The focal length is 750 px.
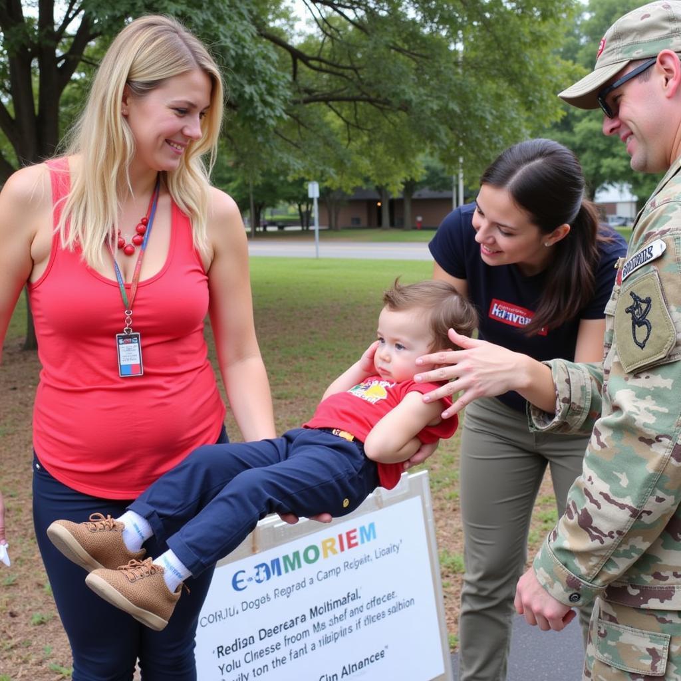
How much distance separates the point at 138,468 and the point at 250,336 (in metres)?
0.59

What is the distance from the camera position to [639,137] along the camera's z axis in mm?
1690

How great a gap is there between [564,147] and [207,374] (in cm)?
141

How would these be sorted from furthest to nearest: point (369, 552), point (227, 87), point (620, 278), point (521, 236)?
point (227, 87)
point (369, 552)
point (521, 236)
point (620, 278)

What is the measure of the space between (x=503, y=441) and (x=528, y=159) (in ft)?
3.55

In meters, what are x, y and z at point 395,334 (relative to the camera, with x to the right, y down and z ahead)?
(0.18, -0.02, 2.43)

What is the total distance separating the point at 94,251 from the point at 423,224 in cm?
5878

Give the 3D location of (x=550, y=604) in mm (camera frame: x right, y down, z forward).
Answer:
(489, 612, 1738)

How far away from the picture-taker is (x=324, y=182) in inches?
574

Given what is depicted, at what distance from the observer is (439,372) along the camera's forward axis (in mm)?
2072

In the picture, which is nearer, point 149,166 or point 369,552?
point 149,166

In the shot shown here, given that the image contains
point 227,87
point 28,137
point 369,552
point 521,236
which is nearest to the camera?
point 521,236

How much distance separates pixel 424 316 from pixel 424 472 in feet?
4.19

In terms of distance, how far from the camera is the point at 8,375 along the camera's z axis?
9.12 metres

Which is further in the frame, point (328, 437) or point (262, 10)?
point (262, 10)

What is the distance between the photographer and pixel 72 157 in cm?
217

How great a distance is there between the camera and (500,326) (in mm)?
2805

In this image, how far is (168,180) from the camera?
88.5 inches

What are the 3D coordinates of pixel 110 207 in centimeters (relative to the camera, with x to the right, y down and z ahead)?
(-65, -37, 211)

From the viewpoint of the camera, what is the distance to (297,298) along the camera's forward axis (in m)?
15.5

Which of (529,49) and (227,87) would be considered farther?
(529,49)

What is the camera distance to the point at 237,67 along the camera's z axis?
24.4ft

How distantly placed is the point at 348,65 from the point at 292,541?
999cm
